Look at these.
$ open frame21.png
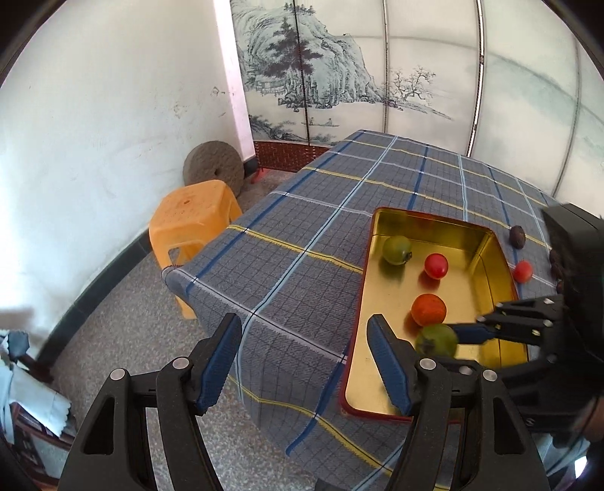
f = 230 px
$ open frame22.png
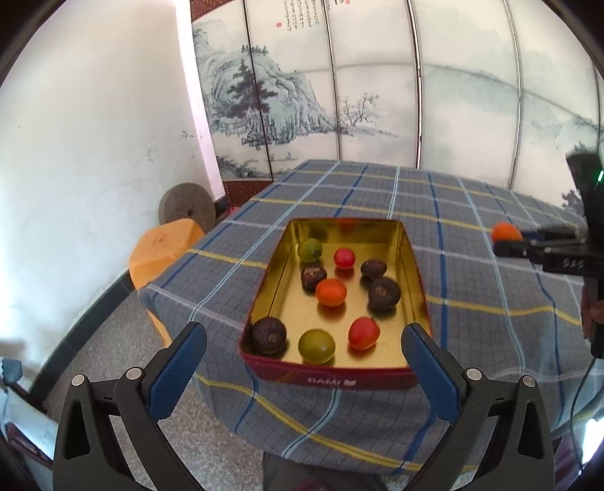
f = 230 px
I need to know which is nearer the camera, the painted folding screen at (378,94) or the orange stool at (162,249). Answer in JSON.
{"estimate": "orange stool"}
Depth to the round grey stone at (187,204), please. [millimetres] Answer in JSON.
{"estimate_mm": 1469}
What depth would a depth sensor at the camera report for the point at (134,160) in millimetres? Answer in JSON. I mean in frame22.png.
{"estimate_mm": 1086}
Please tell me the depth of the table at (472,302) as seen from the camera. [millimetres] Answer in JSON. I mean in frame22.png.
{"estimate_mm": 245}
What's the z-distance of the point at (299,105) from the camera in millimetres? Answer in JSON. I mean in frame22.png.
{"estimate_mm": 1145}
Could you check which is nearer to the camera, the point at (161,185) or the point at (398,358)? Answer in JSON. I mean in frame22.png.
{"estimate": "point at (398,358)"}
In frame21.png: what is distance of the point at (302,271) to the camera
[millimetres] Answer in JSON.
{"estimate_mm": 277}
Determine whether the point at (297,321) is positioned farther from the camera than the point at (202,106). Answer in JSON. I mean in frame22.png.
{"estimate": false}
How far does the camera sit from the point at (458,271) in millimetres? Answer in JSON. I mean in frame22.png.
{"estimate_mm": 293}
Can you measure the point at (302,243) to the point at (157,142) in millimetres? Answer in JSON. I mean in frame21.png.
{"estimate_mm": 1302}
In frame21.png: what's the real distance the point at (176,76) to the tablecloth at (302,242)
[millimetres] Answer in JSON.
{"estimate_mm": 1435}
